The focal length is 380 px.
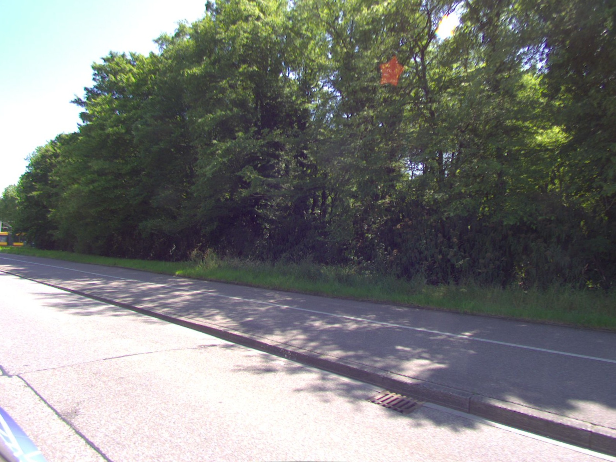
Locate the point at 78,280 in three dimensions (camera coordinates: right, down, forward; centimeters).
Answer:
(-937, 195, 1565)

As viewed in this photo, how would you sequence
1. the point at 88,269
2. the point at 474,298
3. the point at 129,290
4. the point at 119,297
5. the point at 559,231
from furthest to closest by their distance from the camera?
the point at 88,269 > the point at 129,290 > the point at 119,297 > the point at 559,231 > the point at 474,298

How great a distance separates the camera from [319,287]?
459 inches

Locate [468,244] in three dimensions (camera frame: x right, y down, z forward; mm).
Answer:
(4647, 384, 11142)

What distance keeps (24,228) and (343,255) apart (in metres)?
49.4

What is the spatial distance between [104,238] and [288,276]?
19.8m

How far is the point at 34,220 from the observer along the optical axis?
4983 cm

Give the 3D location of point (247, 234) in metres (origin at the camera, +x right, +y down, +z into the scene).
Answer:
(-3.71, 0.22, 23.62)

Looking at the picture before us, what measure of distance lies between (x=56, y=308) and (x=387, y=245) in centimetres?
1043

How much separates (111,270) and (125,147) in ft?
33.0

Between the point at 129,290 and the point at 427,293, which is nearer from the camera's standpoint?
the point at 427,293

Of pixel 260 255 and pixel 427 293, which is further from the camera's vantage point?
pixel 260 255

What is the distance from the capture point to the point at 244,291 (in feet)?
40.9

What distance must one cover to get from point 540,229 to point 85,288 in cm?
1398

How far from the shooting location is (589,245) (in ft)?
31.7

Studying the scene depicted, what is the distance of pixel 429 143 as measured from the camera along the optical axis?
1072 cm

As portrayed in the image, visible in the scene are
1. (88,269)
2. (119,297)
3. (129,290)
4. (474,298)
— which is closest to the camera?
(474,298)

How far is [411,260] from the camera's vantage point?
11.8m

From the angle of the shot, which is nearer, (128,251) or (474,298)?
(474,298)

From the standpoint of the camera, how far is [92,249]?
34291 mm

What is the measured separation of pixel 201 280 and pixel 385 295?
782 centimetres

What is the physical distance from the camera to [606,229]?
1019cm

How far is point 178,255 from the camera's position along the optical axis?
27.1m
